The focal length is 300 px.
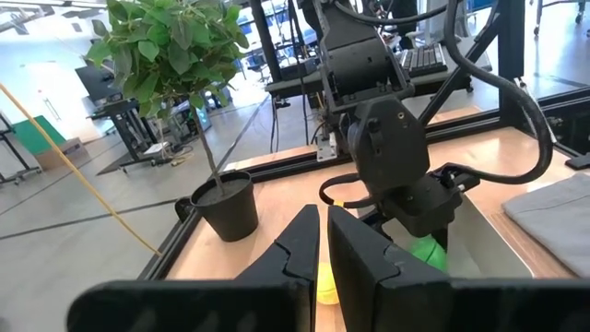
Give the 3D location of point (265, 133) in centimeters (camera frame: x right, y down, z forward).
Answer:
(-41.7, -47.3, 397.1)

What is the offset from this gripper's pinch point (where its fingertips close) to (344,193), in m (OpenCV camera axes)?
(0.086, 0.031, 0.503)

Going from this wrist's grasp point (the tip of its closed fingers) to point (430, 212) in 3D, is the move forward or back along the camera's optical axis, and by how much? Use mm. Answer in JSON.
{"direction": "forward", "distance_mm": 163}

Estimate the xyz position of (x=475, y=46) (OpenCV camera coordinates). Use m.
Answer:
(0.366, -0.251, 0.607)

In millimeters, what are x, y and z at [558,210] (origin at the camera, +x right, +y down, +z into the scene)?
(349, 56, 395)

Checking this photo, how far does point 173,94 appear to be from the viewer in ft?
1.430

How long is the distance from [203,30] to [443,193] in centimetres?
34.6

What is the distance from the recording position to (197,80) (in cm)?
42.6

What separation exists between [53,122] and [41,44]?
1266 mm

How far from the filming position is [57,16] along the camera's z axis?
4.907m

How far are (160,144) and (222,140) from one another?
47.26 inches

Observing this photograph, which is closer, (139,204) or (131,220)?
(131,220)

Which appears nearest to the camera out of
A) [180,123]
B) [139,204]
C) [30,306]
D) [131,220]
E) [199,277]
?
[199,277]

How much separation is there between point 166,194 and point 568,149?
3.354 meters

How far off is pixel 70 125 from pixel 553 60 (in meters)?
7.203

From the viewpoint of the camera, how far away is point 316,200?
24.27 inches

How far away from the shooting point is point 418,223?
27.6 cm

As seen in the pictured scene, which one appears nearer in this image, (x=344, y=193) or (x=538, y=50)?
(x=344, y=193)

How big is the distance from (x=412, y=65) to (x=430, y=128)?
1.289 feet

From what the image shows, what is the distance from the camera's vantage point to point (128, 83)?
1.287ft

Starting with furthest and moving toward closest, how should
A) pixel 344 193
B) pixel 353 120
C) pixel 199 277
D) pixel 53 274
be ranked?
1. pixel 53 274
2. pixel 344 193
3. pixel 199 277
4. pixel 353 120

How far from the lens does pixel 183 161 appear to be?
162.02 inches

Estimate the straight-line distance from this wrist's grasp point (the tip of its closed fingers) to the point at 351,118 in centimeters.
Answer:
19.9

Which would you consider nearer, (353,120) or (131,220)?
(353,120)

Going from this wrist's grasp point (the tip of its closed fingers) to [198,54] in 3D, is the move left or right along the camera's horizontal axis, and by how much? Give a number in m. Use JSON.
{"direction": "left", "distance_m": 0.144}

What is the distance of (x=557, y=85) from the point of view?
2.673 m

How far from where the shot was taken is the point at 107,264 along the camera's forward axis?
2.306 metres
